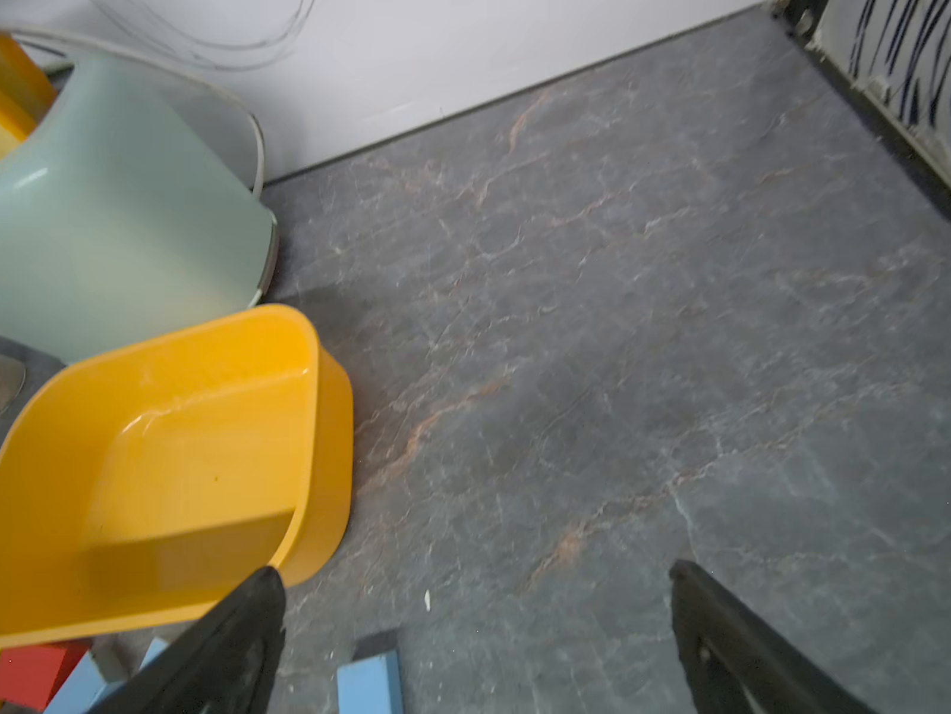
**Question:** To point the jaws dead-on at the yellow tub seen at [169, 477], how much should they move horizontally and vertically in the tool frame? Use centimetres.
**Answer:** left: 24, down: 13

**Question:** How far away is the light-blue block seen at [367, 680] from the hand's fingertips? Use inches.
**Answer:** 6

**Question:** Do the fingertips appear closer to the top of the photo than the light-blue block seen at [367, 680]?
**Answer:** yes

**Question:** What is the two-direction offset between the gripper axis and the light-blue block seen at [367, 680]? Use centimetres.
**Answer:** left: 6, down: 14

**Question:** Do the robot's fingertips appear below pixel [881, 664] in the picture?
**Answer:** no

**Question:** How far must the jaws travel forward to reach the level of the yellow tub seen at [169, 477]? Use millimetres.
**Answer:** 168

